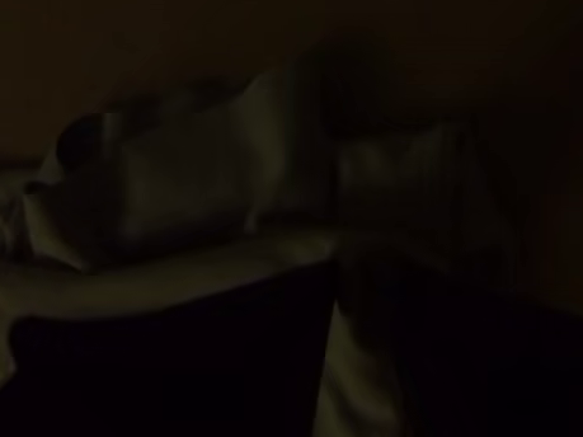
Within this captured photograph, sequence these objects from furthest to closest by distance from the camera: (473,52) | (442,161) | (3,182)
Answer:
(3,182) > (473,52) > (442,161)

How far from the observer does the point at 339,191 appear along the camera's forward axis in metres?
0.12

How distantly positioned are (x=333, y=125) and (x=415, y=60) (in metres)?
0.04

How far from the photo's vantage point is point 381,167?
0.12m

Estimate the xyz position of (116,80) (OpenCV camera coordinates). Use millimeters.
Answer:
(-78, -57, 174)

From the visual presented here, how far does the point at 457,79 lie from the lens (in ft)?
0.45

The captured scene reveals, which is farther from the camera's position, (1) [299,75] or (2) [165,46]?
(2) [165,46]

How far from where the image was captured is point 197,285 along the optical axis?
0.426 feet

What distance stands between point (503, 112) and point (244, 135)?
8.7 centimetres

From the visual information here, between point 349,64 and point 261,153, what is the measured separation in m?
0.05

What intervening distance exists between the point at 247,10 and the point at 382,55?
0.06 metres

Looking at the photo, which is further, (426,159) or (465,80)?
(465,80)

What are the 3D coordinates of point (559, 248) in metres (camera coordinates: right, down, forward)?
(0.093, 0.013, 0.132)

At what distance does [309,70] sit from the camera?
0.12 meters

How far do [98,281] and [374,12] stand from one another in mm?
135

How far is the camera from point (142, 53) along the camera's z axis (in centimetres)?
16.9

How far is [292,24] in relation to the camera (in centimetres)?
15.0

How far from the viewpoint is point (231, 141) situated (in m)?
0.13

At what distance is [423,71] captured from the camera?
13.9 cm

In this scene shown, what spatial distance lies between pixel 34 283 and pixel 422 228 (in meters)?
0.14

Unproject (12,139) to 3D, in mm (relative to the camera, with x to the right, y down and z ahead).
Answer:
(-152, -36, 198)

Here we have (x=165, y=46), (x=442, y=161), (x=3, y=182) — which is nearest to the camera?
(x=442, y=161)

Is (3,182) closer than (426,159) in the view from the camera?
No
